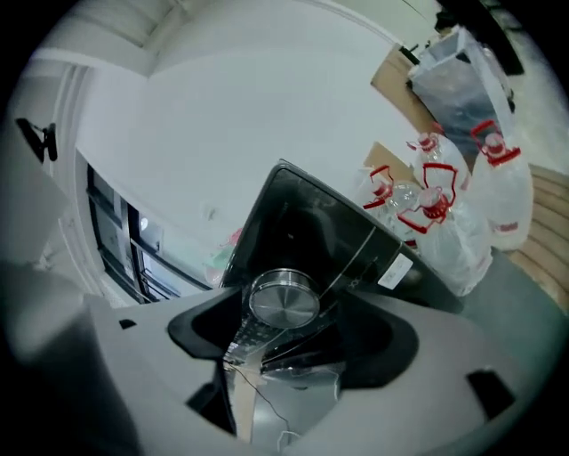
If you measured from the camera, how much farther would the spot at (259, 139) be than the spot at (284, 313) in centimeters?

60.2 cm

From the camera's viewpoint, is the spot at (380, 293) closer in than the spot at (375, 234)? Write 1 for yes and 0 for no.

0

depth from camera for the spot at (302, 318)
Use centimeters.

10.5 cm

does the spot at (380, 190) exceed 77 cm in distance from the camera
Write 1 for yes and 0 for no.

0

